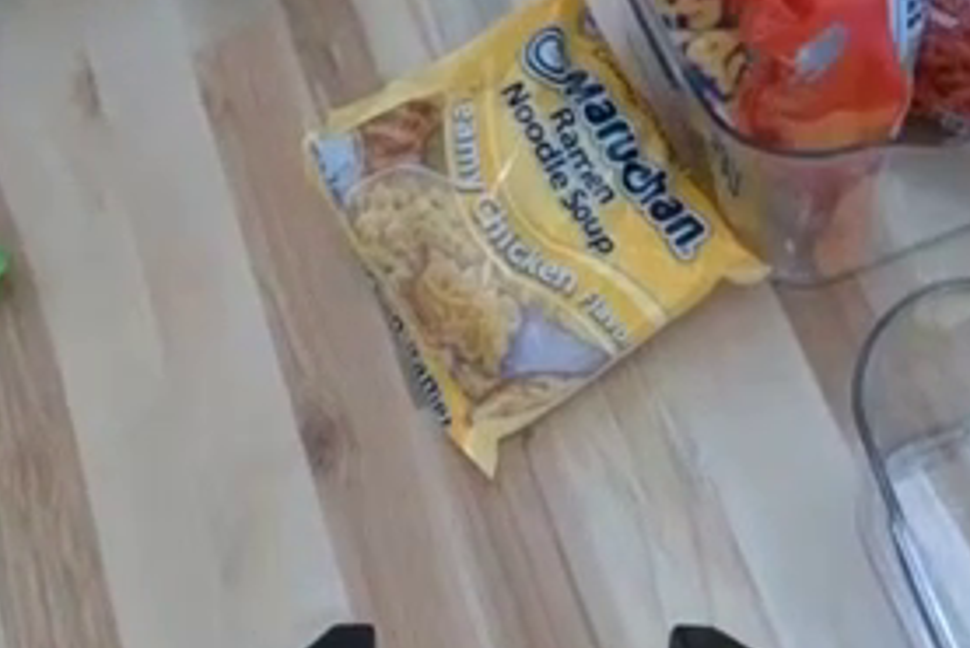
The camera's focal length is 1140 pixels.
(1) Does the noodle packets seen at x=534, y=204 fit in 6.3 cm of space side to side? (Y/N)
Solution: N.
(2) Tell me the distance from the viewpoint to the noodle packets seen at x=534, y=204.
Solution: 14.7 in.
